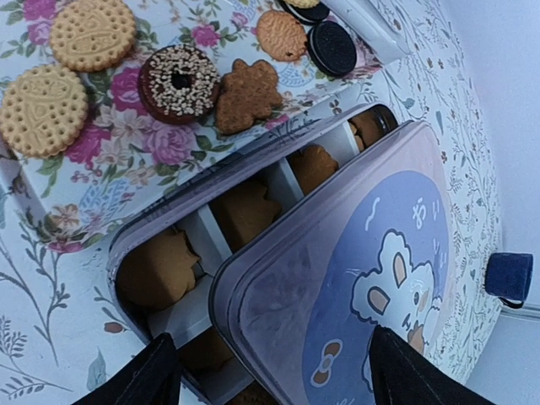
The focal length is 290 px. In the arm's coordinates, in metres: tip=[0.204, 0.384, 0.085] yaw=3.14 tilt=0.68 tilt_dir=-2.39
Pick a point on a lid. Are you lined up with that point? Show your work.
Lid: pixel (354, 279)
Going straight down, the gripper lands at: (273, 347)
Offset right in the image ≈ 0.045 m
Offset up in the image ≈ 0.016 m
Image right, in the arm's axes = (cos(yaw), sin(yaw)) = (cos(3.14), sin(3.14)) = (-1.000, 0.002)
Image up, in the arm's axes = (-sin(yaw), cos(yaw)) = (-0.002, -1.000)
Move = offset right × image right + offset up × image up = 0.045 × (-1.000, 0.002) + 0.016 × (-0.002, -1.000) = (-0.045, -0.016) m
Target = tip + move = (0.204, 0.384) + (-0.045, -0.016) = (0.159, 0.368) m
Distance to move = √((-0.045)² + (-0.016)²) = 0.048 m
Lined up (within 0.02 m)? 0.048 ≥ 0.02, so no
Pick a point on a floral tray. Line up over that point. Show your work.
Floral tray: pixel (127, 161)
Going straight down, the gripper lands at: (273, 347)
Offset right in the image ≈ -0.043 m
Offset up in the image ≈ 0.075 m
Image right, in the arm's axes = (cos(yaw), sin(yaw)) = (cos(3.14), sin(3.14)) = (-1.000, 0.002)
Image up, in the arm's axes = (-sin(yaw), cos(yaw)) = (-0.002, -1.000)
Move = offset right × image right + offset up × image up = -0.043 × (-1.000, 0.002) + 0.075 × (-0.002, -1.000) = (0.043, -0.075) m
Target = tip + move = (0.204, 0.384) + (0.043, -0.075) = (0.247, 0.309) m
Distance to move = √(0.043² + (-0.075)²) = 0.086 m
Lined up to begin with (within 0.02 m)? 0.086 ≥ 0.02, so no
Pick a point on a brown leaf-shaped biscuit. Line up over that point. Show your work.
Brown leaf-shaped biscuit: pixel (246, 94)
Going straight down, the gripper lands at: (273, 347)
Offset right in the image ≈ 0.021 m (measured in the arm's xy plane; from this camera angle, the point appears left of the landing spot)
Offset up in the image ≈ 0.114 m
Image right, in the arm's axes = (cos(yaw), sin(yaw)) = (cos(3.14), sin(3.14)) = (-1.000, 0.002)
Image up, in the arm's axes = (-sin(yaw), cos(yaw)) = (-0.002, -1.000)
Move = offset right × image right + offset up × image up = 0.021 × (-1.000, 0.002) + 0.114 × (-0.002, -1.000) = (-0.021, -0.114) m
Target = tip + move = (0.204, 0.384) + (-0.021, -0.114) = (0.183, 0.270) m
Distance to move = √((-0.021)² + (-0.114)²) = 0.116 m
Lined up to begin with (within 0.02 m)? 0.116 ≥ 0.02, so no
